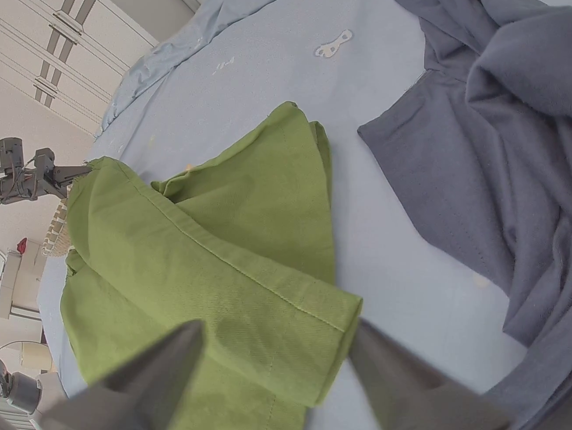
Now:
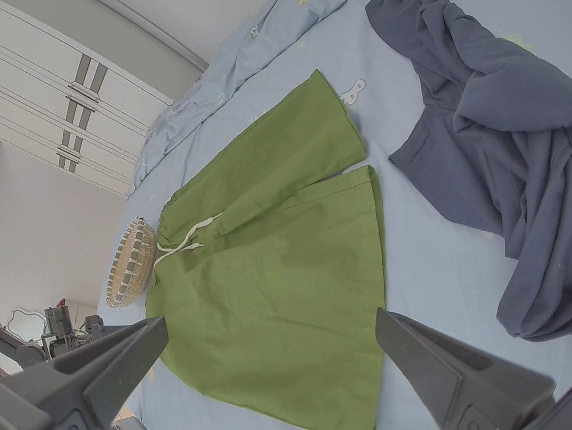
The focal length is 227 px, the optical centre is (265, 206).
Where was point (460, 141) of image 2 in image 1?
[467, 123]
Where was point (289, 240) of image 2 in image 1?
[201, 216]
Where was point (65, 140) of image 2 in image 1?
[43, 72]
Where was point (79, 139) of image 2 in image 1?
[57, 72]
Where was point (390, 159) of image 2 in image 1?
[359, 130]
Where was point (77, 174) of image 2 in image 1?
[52, 109]
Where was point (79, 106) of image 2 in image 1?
[61, 36]
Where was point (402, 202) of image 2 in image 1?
[365, 193]
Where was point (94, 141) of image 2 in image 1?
[72, 75]
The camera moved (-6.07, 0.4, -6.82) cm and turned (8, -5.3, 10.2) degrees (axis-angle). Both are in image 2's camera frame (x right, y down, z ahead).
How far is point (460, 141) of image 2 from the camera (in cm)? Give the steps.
Same point in image 1: (467, 123)
Lens distortion: too large to triangulate
Depth: about 16.8 cm
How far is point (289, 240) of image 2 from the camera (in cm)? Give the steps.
Same point in image 1: (201, 216)
Lens distortion: small
With the camera's turn undone = (201, 216) rotated by (-8, 5.3, -10.2) degrees = (228, 257)
Parallax in x = 228 - 289 = -61 px
Pixels from centre = 228 - 265 = -37 px
Depth = (focal length * move right - pixels from centre * move ahead) / parallax = (227 * (-6.07) - (-37) * (-6.82)) / (-61) = (-1377.89 - 252.34) / (-61) = -1630.23 / (-61) = 26.7 cm
